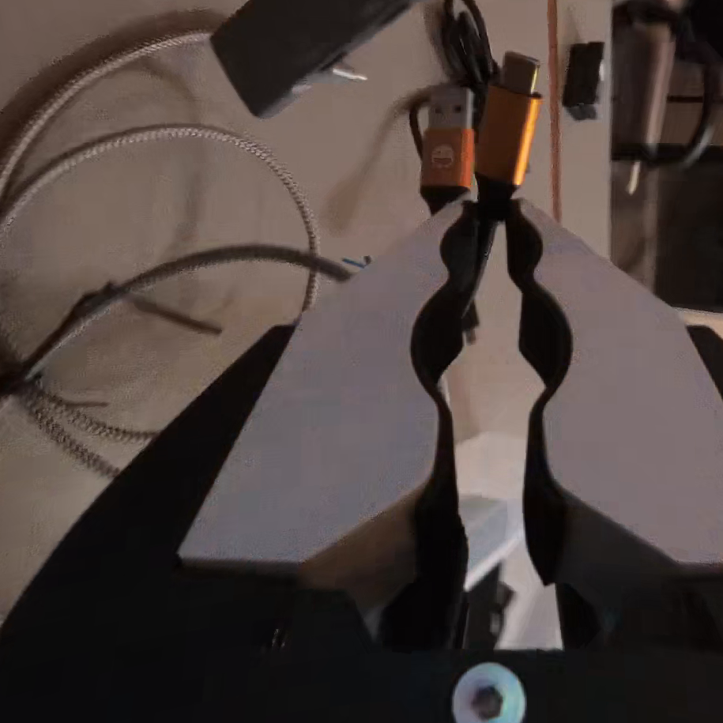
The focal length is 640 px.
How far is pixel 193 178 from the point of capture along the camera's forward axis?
0.771 ft

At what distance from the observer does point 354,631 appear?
0.06 metres

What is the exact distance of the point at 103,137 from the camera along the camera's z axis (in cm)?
20.7

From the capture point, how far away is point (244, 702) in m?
0.06

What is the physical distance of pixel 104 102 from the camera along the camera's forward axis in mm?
205

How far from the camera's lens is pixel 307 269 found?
289 mm

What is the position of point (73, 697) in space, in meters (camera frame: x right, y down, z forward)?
(-0.023, 0.027, 0.066)

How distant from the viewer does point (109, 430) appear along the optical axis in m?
0.23

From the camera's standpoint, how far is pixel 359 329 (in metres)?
0.10

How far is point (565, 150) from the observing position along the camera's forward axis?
519mm

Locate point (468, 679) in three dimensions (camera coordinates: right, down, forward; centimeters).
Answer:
(1.0, 2.5, 5.6)
